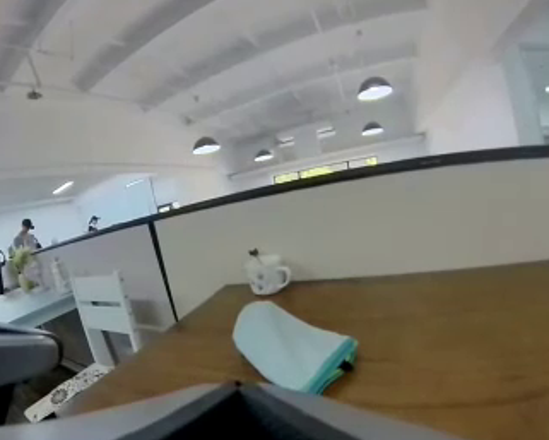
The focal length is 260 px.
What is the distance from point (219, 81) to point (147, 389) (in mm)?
5158

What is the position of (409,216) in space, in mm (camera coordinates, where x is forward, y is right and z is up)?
(607, 331, 14)

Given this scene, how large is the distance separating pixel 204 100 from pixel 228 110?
592mm

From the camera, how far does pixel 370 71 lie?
4.807 meters

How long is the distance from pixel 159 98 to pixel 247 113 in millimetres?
1973

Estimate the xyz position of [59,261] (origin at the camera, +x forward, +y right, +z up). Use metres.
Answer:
(1.001, -1.048, -0.175)

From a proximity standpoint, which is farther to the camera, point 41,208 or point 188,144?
point 188,144

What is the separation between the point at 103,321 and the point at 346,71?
18.365ft

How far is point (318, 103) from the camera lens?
572.8cm

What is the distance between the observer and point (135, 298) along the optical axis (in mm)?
979

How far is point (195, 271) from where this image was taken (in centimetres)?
84.4

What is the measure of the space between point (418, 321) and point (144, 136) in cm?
545.5

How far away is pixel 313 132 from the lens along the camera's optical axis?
608.5cm

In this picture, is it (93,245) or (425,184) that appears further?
(93,245)

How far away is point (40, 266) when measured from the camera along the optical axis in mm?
1236

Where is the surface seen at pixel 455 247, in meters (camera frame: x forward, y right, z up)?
(0.575, 0.447, -0.056)

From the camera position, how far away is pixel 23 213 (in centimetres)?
345.9

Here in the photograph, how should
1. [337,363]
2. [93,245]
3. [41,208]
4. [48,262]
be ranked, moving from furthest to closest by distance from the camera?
[41,208]
[48,262]
[93,245]
[337,363]

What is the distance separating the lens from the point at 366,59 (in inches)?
175.90

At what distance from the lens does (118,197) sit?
190.98 inches

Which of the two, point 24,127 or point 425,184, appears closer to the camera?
point 425,184

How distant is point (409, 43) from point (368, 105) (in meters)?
1.644

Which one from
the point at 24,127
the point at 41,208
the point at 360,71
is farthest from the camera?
the point at 360,71
